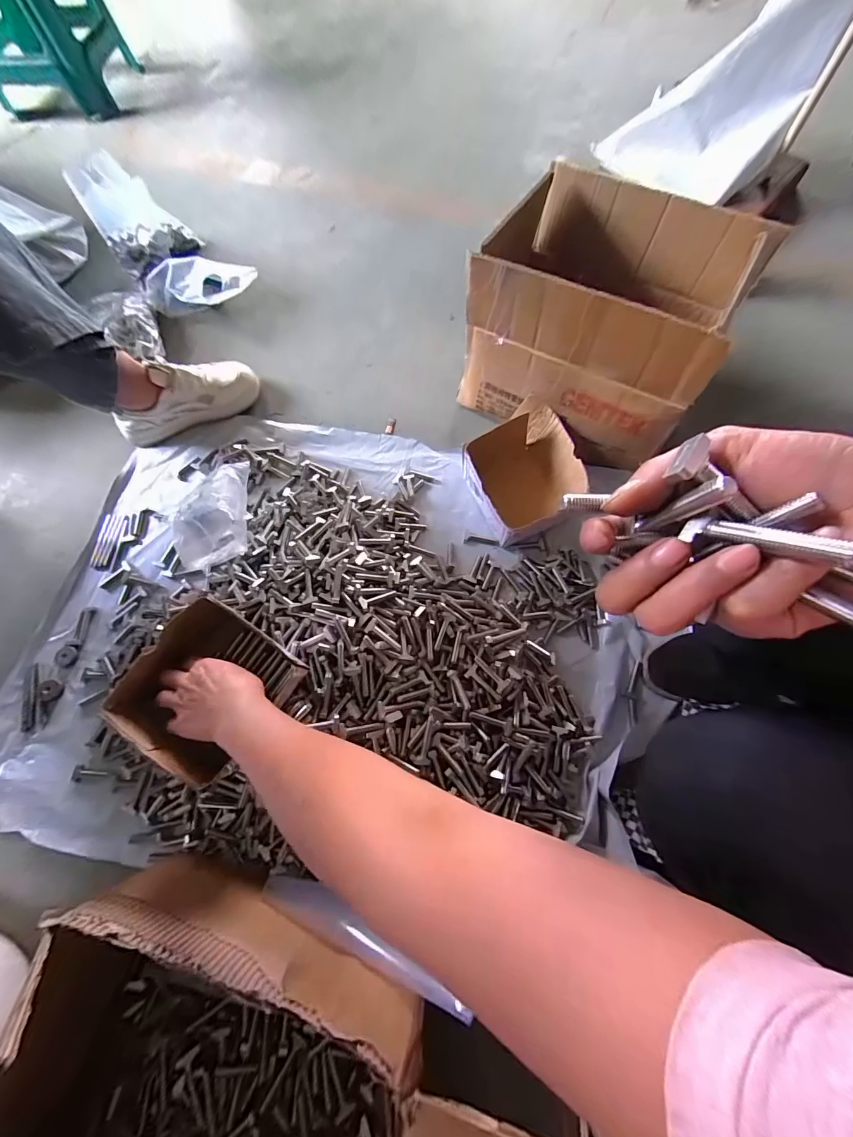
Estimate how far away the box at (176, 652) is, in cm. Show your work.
Edge pixels: (259, 629), (147, 759)
Physical span ≈ 18.9 cm
Span in pixels = √((259 − 147)² + (759 − 629)²) = 172 px
Focal length ≈ 400 px
Depth = focal length × physical span / span in pixels = 400 × 18.9 / 172 = 44.0 cm
